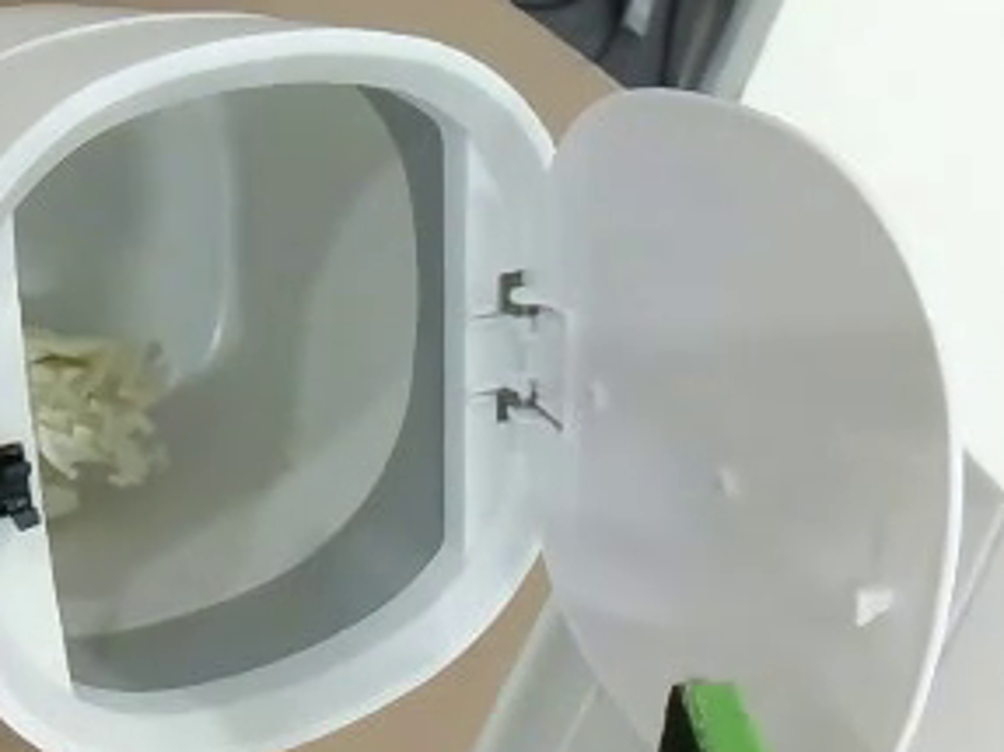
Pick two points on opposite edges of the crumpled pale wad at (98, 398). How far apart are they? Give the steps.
Physical size ~ 4.1 cm
Opposite edges: (93, 338), (107, 484)
Size in the image = sqrt((107 - 93)**2 + (484 - 338)**2) = 147 px
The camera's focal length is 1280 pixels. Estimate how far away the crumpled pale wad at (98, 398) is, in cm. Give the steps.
Distance = focal length * physical size / size in the image = 1280 * 4.1 / 147 = 35.7 cm
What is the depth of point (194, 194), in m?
0.332
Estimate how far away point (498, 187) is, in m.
0.233
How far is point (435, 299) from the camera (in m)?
0.262
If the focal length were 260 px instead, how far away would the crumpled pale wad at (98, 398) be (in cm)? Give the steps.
Distance = focal length * physical size / size in the image = 260 * 4.1 / 147 = 7.3 cm
